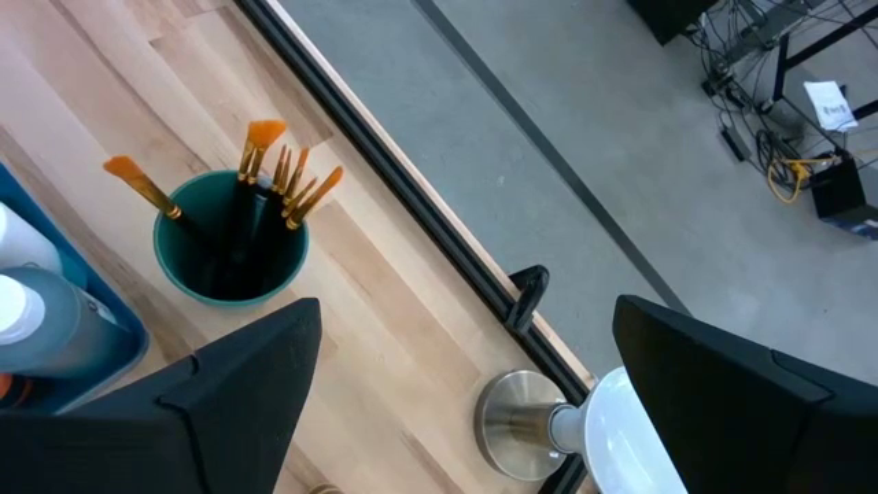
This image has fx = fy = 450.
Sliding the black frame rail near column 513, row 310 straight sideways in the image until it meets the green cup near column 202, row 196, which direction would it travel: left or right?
left

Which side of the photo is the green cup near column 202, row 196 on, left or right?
left

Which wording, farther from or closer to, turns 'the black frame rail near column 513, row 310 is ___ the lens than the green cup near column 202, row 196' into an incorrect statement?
closer to

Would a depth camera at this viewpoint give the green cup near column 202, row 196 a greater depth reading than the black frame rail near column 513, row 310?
no

